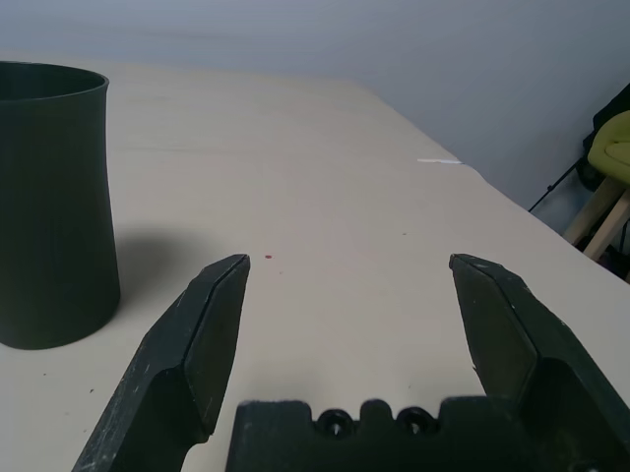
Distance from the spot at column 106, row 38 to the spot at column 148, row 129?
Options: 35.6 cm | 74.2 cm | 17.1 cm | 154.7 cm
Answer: 74.2 cm
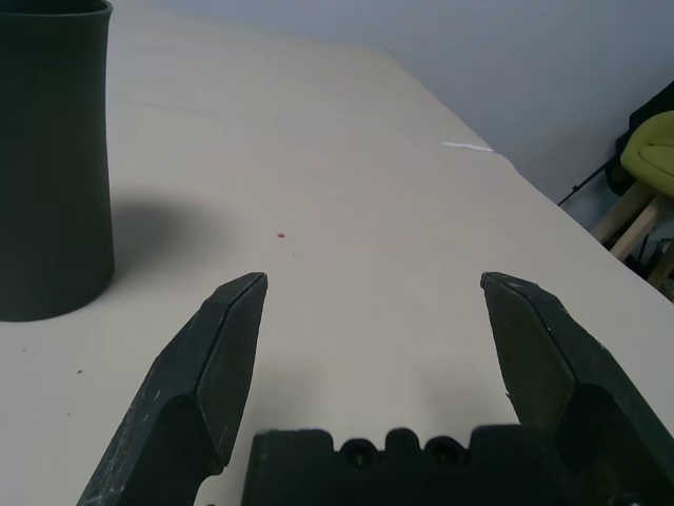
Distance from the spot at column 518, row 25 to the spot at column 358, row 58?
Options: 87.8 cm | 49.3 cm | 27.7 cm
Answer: 87.8 cm
